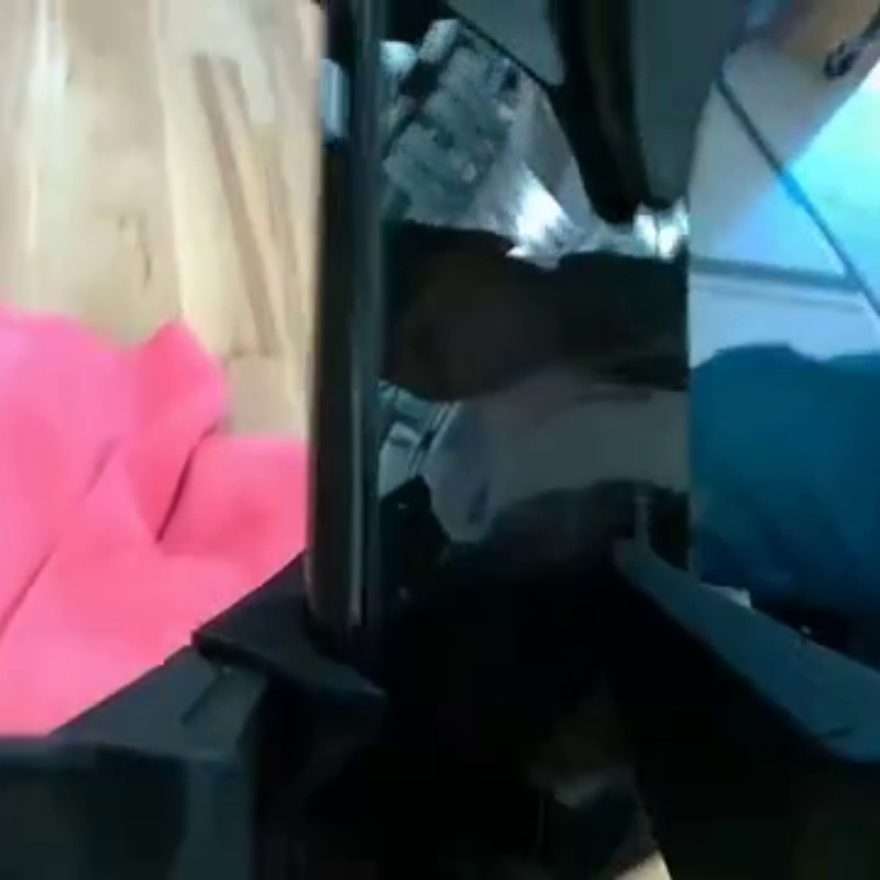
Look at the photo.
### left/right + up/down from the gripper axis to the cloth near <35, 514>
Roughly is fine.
Move the gripper 13 cm to the left and 5 cm down.

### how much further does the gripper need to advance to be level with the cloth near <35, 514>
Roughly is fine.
Approximately 14 cm.

